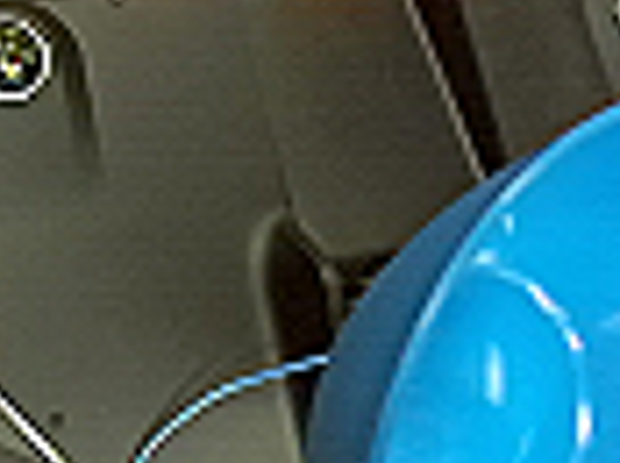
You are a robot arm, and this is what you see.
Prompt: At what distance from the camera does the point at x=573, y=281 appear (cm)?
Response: 19.3

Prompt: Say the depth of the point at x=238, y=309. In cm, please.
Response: 41.9

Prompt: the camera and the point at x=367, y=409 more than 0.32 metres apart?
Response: No.

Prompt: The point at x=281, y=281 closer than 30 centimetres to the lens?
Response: No.

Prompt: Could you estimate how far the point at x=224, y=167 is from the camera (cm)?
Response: 44.1

